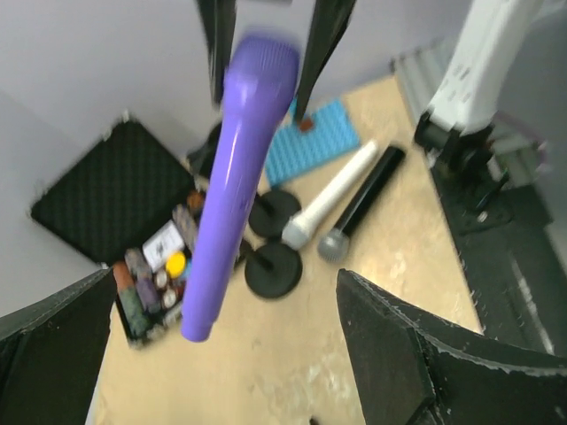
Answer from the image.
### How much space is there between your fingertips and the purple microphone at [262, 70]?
Around 13.3 centimetres

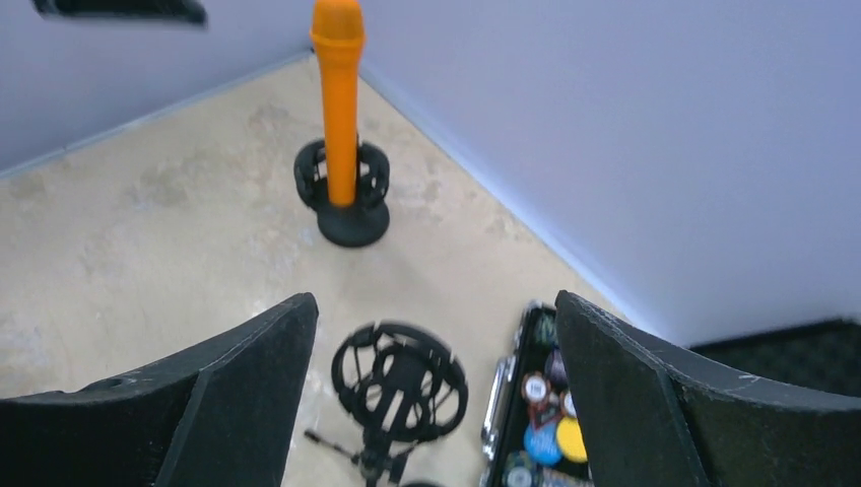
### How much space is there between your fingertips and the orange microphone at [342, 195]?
Around 37.7 centimetres

